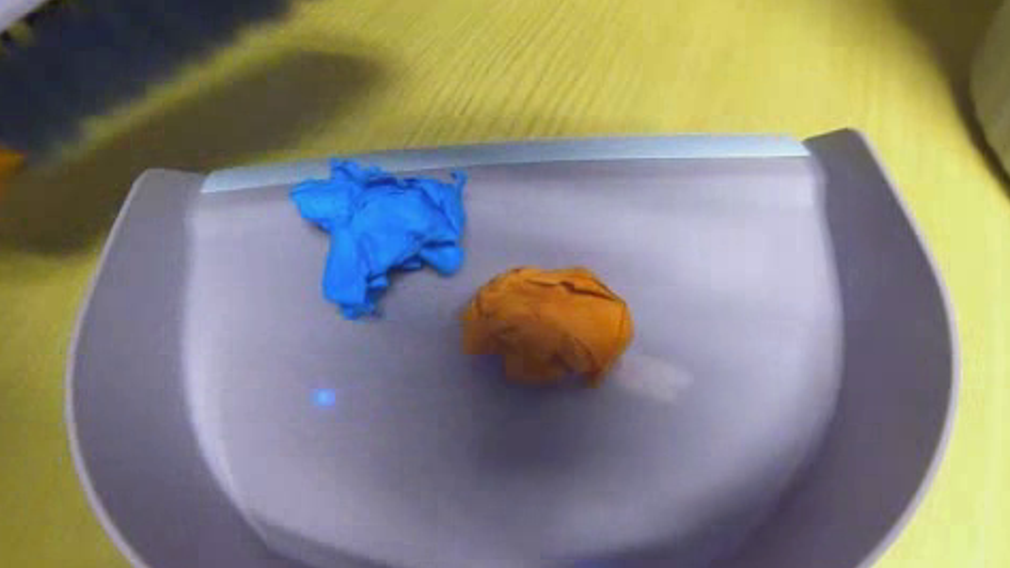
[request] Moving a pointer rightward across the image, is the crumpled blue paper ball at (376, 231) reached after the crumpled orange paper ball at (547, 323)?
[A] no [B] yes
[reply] A
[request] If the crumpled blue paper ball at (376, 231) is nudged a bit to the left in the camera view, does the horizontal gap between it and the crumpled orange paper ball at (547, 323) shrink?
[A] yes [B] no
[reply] B
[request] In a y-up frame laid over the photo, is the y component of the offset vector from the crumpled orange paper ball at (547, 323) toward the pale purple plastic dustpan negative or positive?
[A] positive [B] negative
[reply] B
